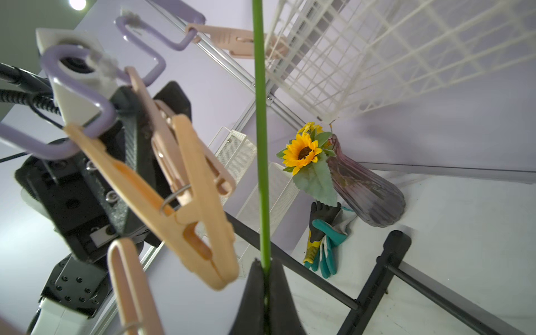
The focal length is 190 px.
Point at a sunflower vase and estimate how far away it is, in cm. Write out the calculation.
Pixel: (365, 191)
Edge pixels: (345, 201), (371, 171)
Span in the image = √((371 - 345)² + (201 - 171)²) = 40 px
Real span ≈ 8.2 cm
Depth = focal length · real span / span in the image = 190 · 8.2 / 40 = 38.9 cm
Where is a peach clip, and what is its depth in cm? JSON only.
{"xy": [171, 150], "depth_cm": 7.9}
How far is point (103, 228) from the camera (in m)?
0.120
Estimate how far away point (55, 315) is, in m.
0.206
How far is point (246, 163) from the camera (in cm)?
52.9
